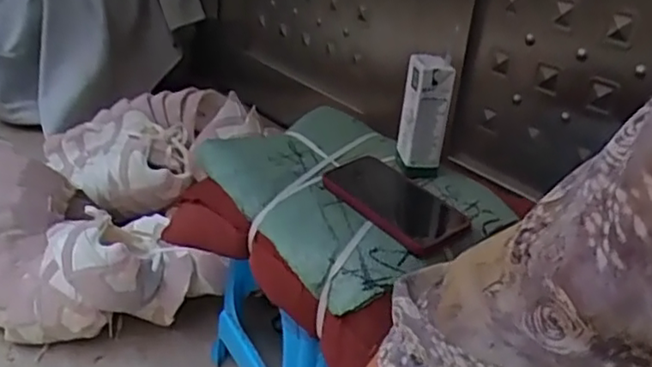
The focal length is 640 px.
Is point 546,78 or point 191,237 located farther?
point 546,78

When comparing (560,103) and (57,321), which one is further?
(560,103)

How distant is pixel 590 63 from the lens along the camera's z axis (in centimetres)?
95.4

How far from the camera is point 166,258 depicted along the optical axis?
96.4 centimetres

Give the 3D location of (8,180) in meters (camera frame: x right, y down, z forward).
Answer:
(-0.516, -0.005, 1.035)

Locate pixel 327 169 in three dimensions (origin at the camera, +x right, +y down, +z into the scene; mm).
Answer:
(2, -17, 781)

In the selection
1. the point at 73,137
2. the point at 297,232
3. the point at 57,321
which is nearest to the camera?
the point at 297,232

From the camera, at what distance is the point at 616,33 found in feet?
2.932

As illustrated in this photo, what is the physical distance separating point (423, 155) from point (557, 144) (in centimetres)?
39.8

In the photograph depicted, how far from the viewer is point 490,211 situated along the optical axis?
2.323ft

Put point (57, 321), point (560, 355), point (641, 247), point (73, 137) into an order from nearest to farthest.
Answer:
point (641, 247) → point (560, 355) → point (57, 321) → point (73, 137)

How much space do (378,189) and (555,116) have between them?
383 millimetres

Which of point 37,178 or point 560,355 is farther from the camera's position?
point 37,178

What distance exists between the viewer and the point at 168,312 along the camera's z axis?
0.936 meters

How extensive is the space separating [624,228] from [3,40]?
1775mm

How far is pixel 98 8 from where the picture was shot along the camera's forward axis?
1.640 m

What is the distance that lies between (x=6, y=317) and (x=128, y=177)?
0.956ft

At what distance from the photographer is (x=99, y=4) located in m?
1.642

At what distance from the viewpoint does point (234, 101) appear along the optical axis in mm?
1169

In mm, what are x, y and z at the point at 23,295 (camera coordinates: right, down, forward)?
(-443, 164, 934)

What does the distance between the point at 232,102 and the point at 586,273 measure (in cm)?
96.5

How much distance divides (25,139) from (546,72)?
1.264m

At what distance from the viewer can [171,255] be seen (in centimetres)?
96.3
